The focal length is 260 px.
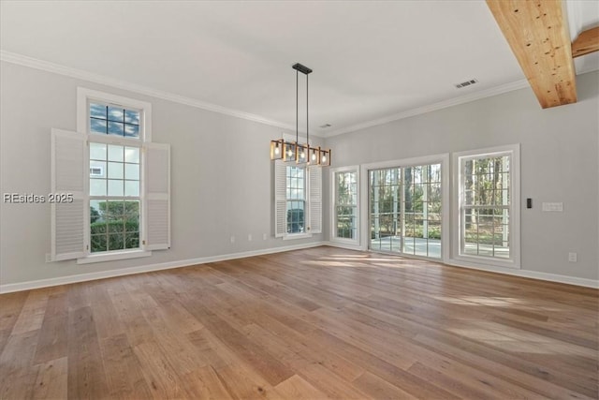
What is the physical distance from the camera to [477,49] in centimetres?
329

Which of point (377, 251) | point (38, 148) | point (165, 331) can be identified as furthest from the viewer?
point (377, 251)

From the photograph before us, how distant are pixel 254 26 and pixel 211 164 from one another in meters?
2.95

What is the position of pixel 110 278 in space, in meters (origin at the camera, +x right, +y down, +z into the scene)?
(-2.93, 1.22, 4.03)

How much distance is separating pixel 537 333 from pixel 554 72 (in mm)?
2816

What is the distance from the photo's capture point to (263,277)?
13.5 ft

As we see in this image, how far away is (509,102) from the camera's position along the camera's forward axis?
430cm

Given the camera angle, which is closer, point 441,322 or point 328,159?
point 441,322

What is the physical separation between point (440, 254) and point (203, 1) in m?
5.44

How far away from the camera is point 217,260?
5.26m

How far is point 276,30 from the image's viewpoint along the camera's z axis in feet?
9.62

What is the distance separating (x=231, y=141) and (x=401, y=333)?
4.67 meters

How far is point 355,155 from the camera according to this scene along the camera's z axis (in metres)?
6.62

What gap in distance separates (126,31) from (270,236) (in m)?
4.42

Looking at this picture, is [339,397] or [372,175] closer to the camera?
[339,397]

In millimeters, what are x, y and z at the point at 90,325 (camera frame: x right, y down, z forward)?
(-2021, 1212, 2506)

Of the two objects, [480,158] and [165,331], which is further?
[480,158]

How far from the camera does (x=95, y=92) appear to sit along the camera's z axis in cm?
402

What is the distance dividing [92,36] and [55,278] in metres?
3.28

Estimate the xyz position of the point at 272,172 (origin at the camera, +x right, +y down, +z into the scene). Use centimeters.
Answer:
(-64, -65, 622)

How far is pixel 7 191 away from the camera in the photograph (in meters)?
3.40

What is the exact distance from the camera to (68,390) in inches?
64.4

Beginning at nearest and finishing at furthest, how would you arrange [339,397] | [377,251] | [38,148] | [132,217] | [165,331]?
[339,397]
[165,331]
[38,148]
[132,217]
[377,251]
